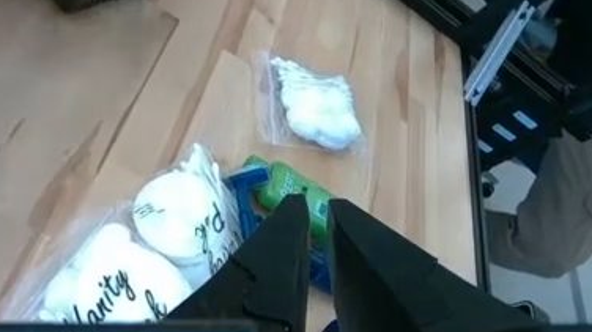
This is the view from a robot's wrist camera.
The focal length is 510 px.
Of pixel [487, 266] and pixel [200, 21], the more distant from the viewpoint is pixel [487, 266].
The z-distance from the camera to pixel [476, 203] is 0.58 meters.
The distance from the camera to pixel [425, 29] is 0.70 meters.
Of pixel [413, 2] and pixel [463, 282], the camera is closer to pixel [463, 282].
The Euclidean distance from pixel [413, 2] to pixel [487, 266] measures 0.36 meters.
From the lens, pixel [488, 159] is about 0.90 meters away.
